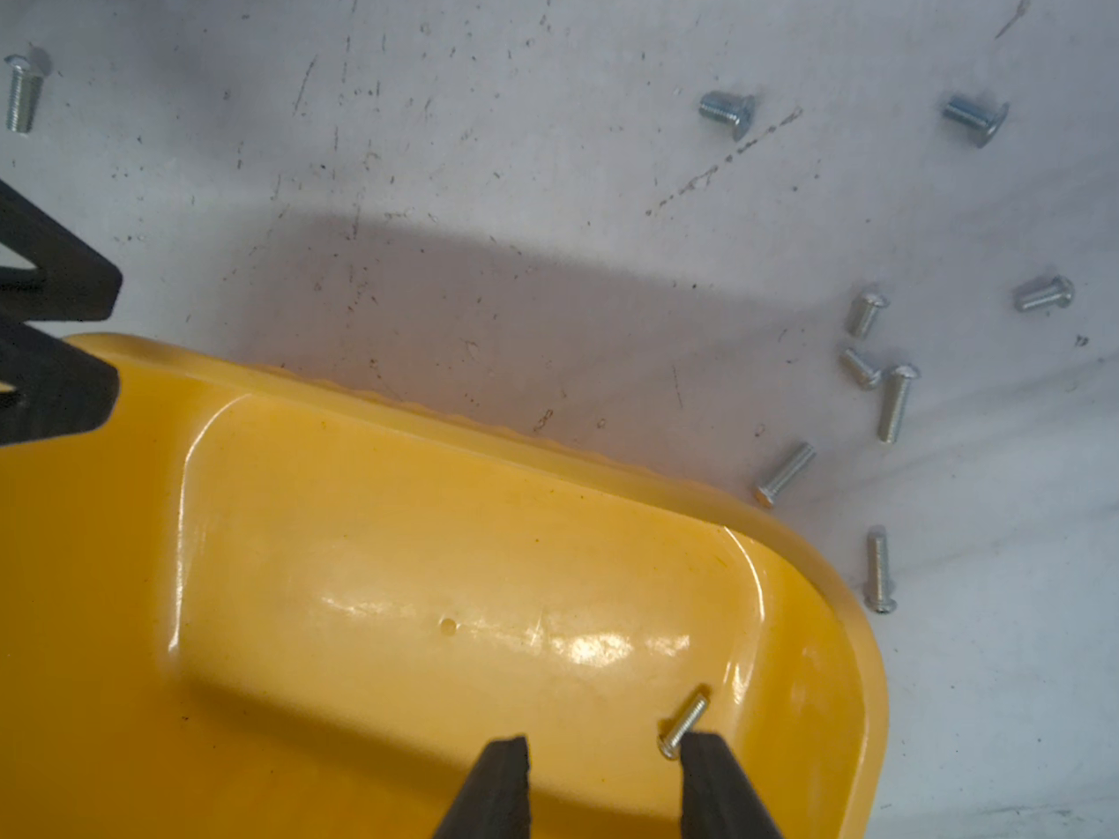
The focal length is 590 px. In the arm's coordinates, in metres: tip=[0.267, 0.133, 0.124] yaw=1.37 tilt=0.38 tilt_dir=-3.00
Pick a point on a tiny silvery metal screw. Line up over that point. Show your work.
Tiny silvery metal screw: pixel (799, 456)
Where the gripper would land: (644, 558)
Gap right in the picture ≈ 0.050 m
Gap up in the picture ≈ 0.034 m
Picture right, in the arm's axes = (cos(yaw), sin(yaw)) = (cos(1.37), sin(1.37)) = (0.199, 0.980)
Picture up, in the arm's axes = (-sin(yaw), cos(yaw)) = (-0.980, 0.199)
Move = gap right * picture right + gap up * picture up = 0.050 * (0.199, 0.980) + 0.034 * (-0.980, 0.199) = (-0.023, 0.056) m
Goal = tip + move = (0.267, 0.133) + (-0.023, 0.056) = (0.244, 0.189) m
Distance to move = sqrt((-0.023)^2 + 0.056^2) = 0.061 m
Lined up already (within 0.02 m)? 0.061 >= 0.02, so no
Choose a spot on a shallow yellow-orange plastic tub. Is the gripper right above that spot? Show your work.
Shallow yellow-orange plastic tub: pixel (282, 588)
Where the gripper would land: (644, 558)
Gap right in the picture ≈ -0.134 m
Gap up in the picture ≈ -0.017 m
Picture right, in the arm's axes = (cos(yaw), sin(yaw)) = (cos(1.37), sin(1.37)) = (0.199, 0.980)
Picture up, in the arm's axes = (-sin(yaw), cos(yaw)) = (-0.980, 0.199)
Move = gap right * picture right + gap up * picture up = -0.134 * (0.199, 0.980) + (-0.017) * (-0.980, 0.199) = (-0.010, -0.135) m
Goal = tip + move = (0.267, 0.133) + (-0.010, -0.135) = (0.257, -0.002) m
Distance to move = sqrt((-0.010)^2 + (-0.135)^2) = 0.135 m
Lined up (within 0.02 m)? 0.135 >= 0.02, so no
